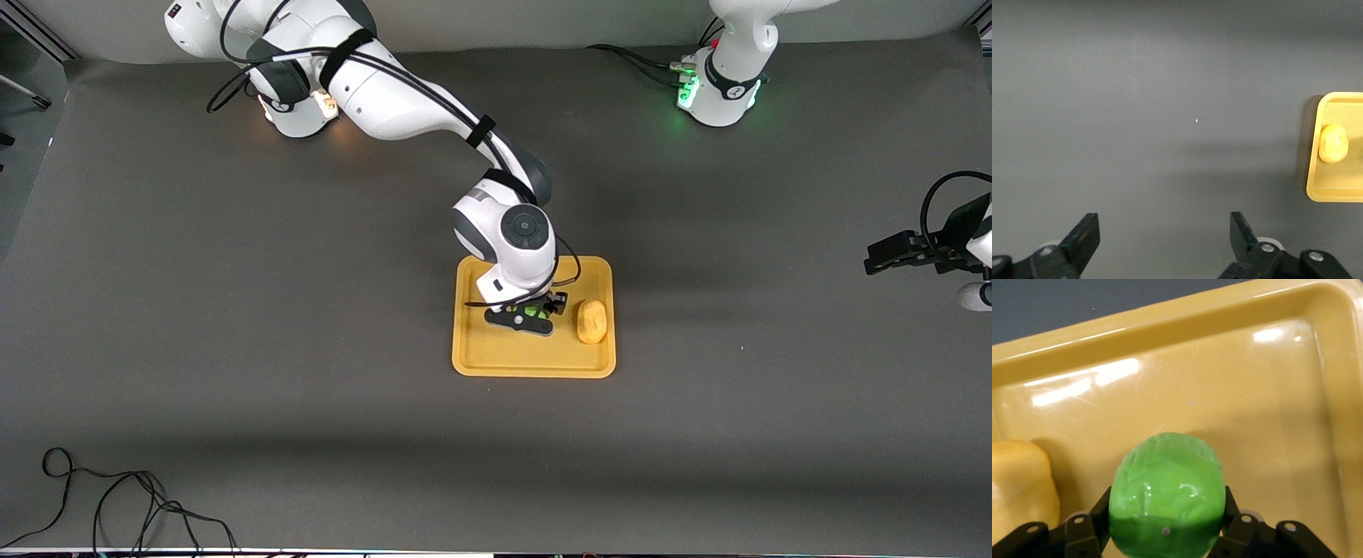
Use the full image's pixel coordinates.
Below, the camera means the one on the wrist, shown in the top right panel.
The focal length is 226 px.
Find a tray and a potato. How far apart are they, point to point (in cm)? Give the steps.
Tray: pixel (1313, 175), depth ≈ 54.2 cm
Potato: pixel (1332, 144), depth ≈ 49.5 cm
Gap across the image ≈ 7.8 cm
Depth gap = 54.2 - 49.5 = 4.7 cm
Total distance = √(gap across the image² + depth gap²) = √(7.8² + 4.7²) = 9.1 cm
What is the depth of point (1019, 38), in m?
0.493
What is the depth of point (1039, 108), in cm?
52.5
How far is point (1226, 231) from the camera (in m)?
0.592
